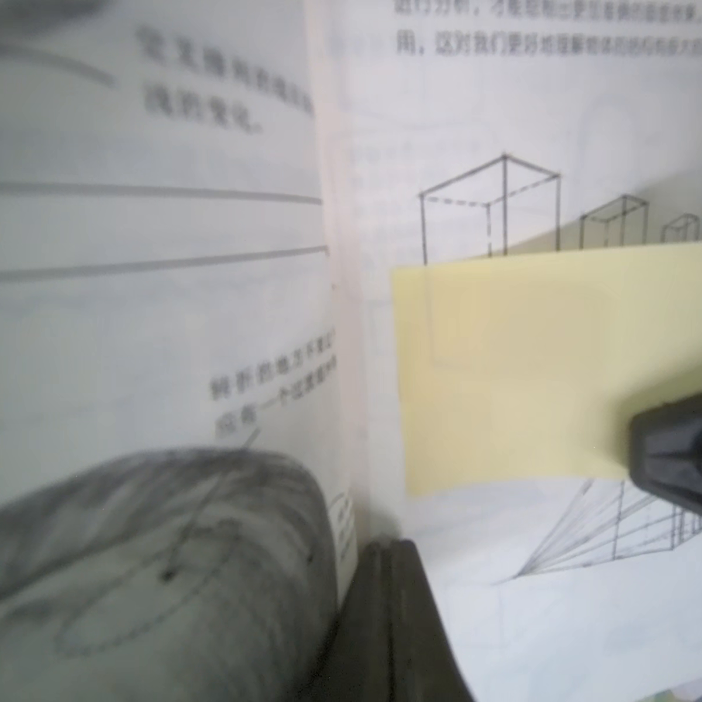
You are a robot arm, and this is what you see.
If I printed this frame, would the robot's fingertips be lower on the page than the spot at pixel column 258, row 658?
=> No.
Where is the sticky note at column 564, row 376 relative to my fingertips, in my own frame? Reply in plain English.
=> Roughly 1.6 inches right, 1.6 inches up and 0.7 inches forward.
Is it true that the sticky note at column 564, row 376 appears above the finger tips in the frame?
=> Yes.
